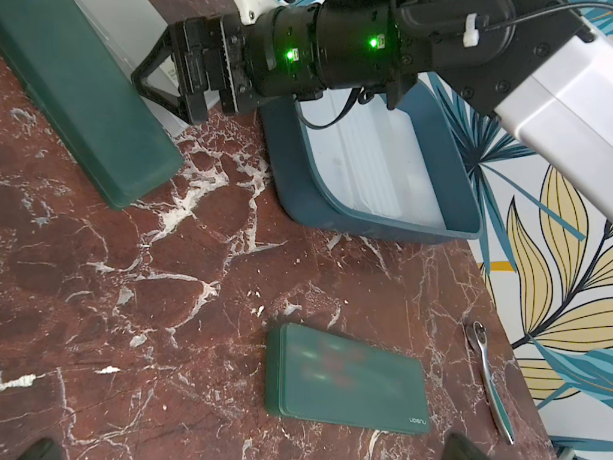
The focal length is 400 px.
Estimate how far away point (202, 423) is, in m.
0.299
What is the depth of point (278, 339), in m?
0.345
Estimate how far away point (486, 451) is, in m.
0.506
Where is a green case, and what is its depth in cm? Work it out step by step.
Location: (77, 86)
Edges: (29, 96), (104, 44)
Span in the image = sqrt((104 - 29)**2 + (96 - 44)**2) = 91 px
Actual span ~ 7.4 cm
Distance from the camera = focal length * actual span / span in the image = 400 * 7.4 / 91 = 32.5 cm
